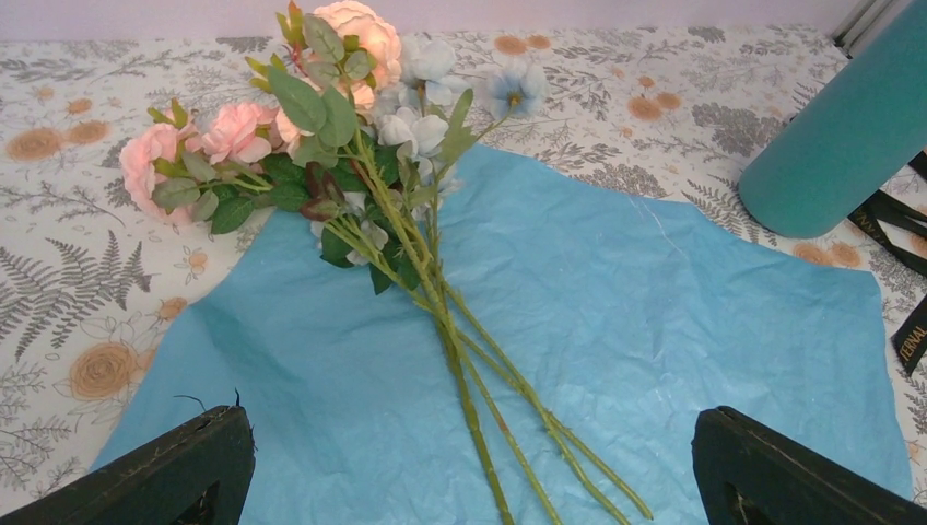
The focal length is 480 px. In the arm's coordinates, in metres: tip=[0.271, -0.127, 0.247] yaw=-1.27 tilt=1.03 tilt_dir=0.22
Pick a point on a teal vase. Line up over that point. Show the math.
Teal vase: at (854, 136)
Spot straight below the gripper: below the picture
Offset right in the picture ≈ 0.326 m
Offset up in the picture ≈ 0.270 m
Picture right, in the arm's axes = (cos(yaw), sin(yaw)) = (cos(-1.27), sin(-1.27)) = (0.296, -0.955)
Picture up, in the arm's axes = (-sin(yaw), cos(yaw)) = (0.955, 0.296)
Move = offset right · picture right + offset up · picture up = 0.326 · (0.296, -0.955) + 0.270 · (0.955, 0.296) = (0.354, -0.231) m
Goal = tip + move = (0.271, -0.127) + (0.354, -0.231) = (0.625, -0.358) m
Distance to move = √(0.354² + (-0.231)²) = 0.423 m
Already lined up (within 0.02 m)? 0.423 ≥ 0.02, so no
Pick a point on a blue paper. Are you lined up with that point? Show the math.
Blue paper: at (661, 322)
Spot straight below the gripper: below the picture
Offset right in the picture ≈ 0.190 m
Offset up in the picture ≈ 0.153 m
Picture right, in the arm's axes = (cos(yaw), sin(yaw)) = (cos(-1.27), sin(-1.27)) = (0.296, -0.955)
Picture up, in the arm's axes = (-sin(yaw), cos(yaw)) = (0.955, 0.296)
Move = offset right · picture right + offset up · picture up = 0.190 · (0.296, -0.955) + 0.153 · (0.955, 0.296) = (0.202, -0.136) m
Goal = tip + move = (0.271, -0.127) + (0.202, -0.136) = (0.473, -0.263) m
Distance to move = √(0.202² + (-0.136)²) = 0.244 m
Lined up (within 0.02 m)? 0.244 ≥ 0.02, so no
